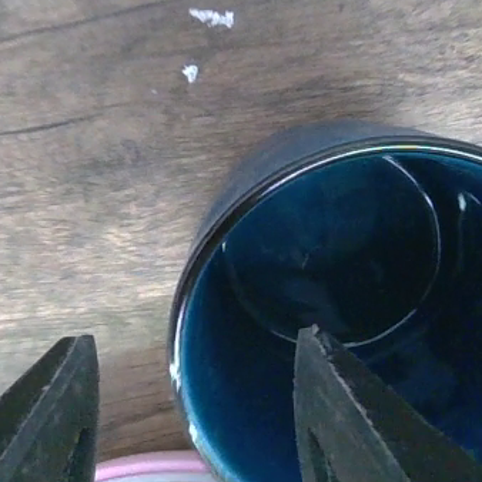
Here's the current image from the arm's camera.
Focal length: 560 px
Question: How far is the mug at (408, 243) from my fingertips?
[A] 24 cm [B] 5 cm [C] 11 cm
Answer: C

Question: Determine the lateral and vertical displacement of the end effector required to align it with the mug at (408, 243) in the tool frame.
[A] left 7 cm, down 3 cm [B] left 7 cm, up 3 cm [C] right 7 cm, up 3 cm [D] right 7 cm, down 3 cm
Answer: D

